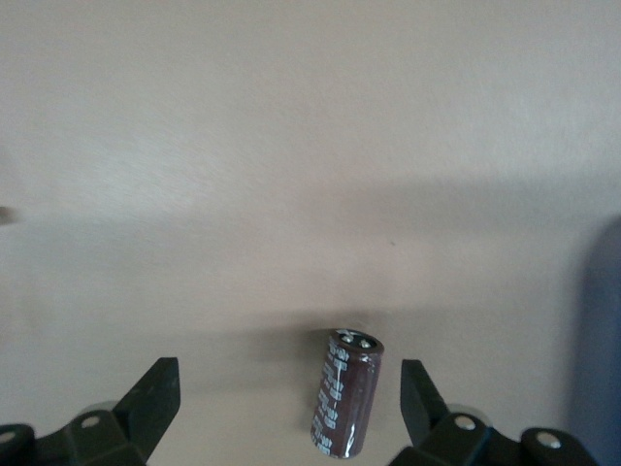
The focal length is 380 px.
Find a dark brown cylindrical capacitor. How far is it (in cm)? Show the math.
Location: (350, 374)
Opposite edges: (319, 388), (371, 399)
Size in pixels = sqrt((371 - 319)^2 + (399 - 388)^2) = 53 px
Actual size: about 2.9 cm
Distance from the camera = focal length * actual size / size in pixels = 380 * 2.9 / 53 = 20.8 cm
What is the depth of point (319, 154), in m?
0.208
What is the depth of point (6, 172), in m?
0.214
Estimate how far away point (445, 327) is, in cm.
21.8
